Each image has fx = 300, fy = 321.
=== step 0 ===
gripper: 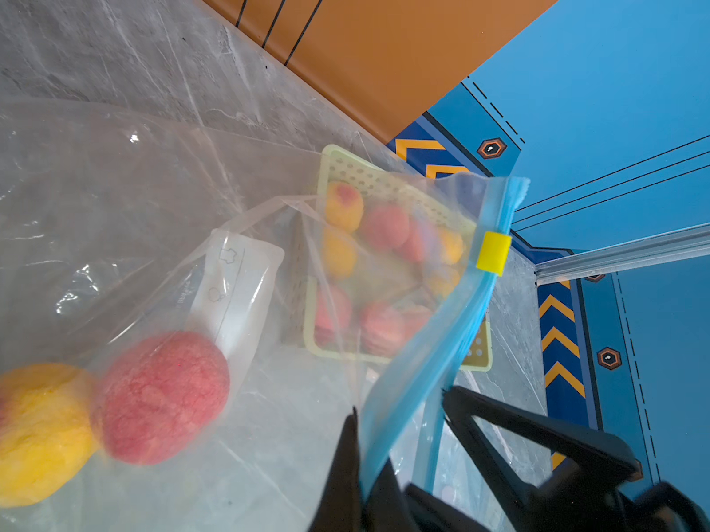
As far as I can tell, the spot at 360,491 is 6.7 cm from the camera.
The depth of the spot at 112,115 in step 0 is 28.2 cm.
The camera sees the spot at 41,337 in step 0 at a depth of 22.6 cm.
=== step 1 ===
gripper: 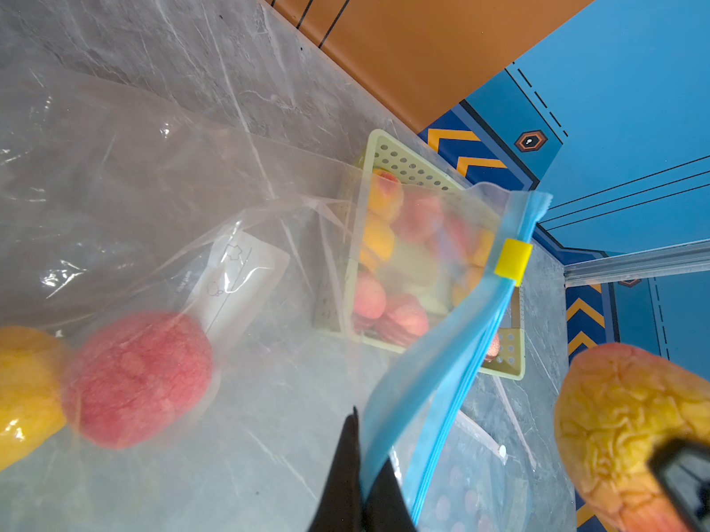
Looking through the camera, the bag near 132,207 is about 25.1 cm away.
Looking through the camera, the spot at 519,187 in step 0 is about 14.1 cm away.
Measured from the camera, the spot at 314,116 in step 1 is 37.3 cm away.
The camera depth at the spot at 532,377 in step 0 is 64.2 cm.
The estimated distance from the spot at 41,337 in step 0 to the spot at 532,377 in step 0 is 76.5 cm.
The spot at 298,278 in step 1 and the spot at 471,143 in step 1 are 38.8 cm apart.
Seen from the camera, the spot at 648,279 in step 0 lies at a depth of 64.4 cm.
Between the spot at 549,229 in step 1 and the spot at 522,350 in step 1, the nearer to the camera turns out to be the spot at 522,350 in step 1.
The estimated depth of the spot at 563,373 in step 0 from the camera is 71.8 cm.
